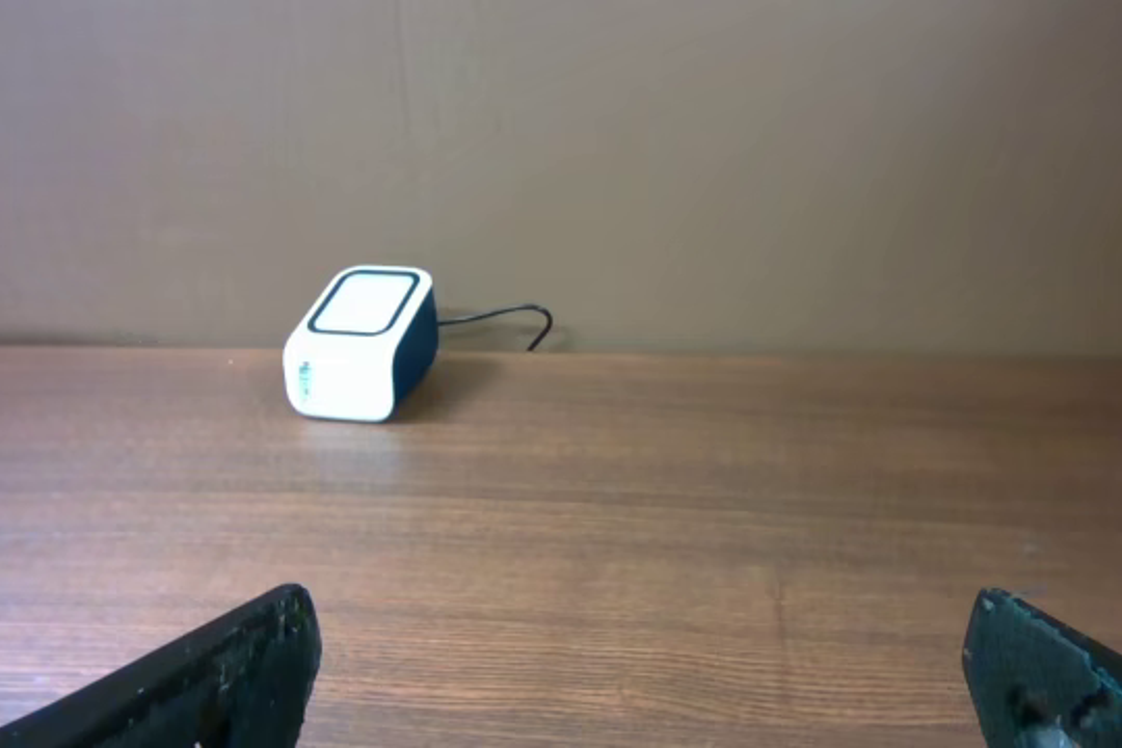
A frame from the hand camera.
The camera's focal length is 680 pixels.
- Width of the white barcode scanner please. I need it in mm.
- Something like 113 mm.
